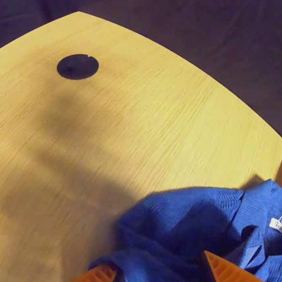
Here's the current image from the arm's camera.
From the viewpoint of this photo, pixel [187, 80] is 32.9 centimeters away.
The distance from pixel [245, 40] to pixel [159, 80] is 14.8 centimeters.
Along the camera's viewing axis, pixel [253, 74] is 27.2 centimeters out.
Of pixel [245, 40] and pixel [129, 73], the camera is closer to pixel [245, 40].
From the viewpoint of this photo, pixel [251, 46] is 23.8 centimeters away.
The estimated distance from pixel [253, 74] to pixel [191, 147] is 16.4 centimeters.
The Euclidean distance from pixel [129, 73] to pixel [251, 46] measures 18.2 centimeters.
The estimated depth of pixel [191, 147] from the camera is 27.3 centimeters.
